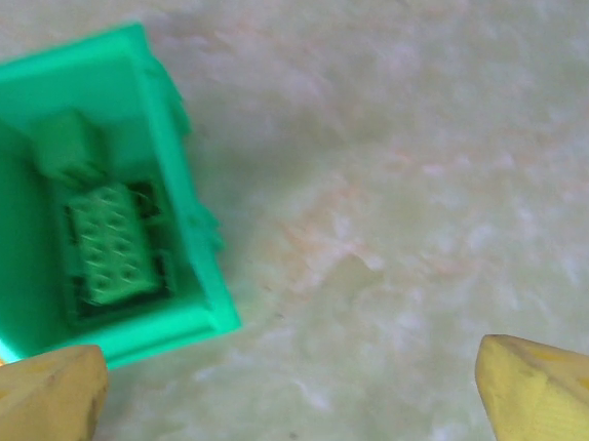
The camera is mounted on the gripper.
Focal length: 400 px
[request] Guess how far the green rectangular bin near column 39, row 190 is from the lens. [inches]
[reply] Roughly 10.6 inches.
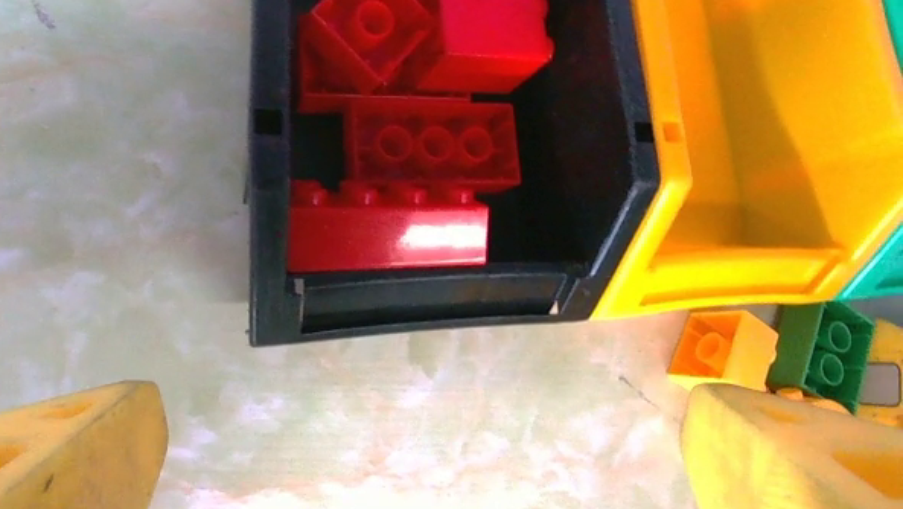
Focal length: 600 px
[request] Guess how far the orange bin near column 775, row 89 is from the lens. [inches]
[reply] Roughly 10.6 inches.
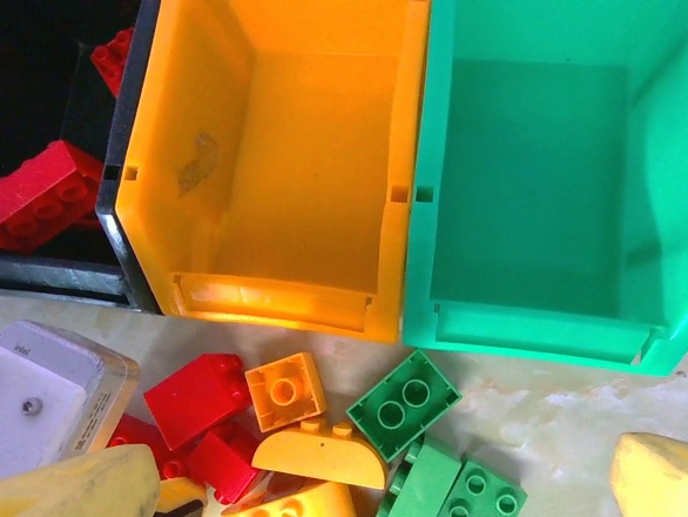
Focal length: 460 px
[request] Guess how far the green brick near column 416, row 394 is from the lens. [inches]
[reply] Roughly 8.9 inches.
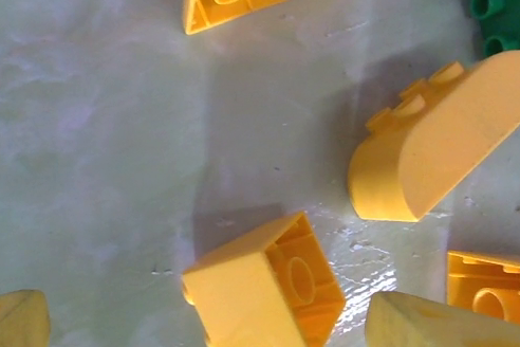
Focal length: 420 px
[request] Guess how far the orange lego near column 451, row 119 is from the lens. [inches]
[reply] Roughly 4.4 inches.
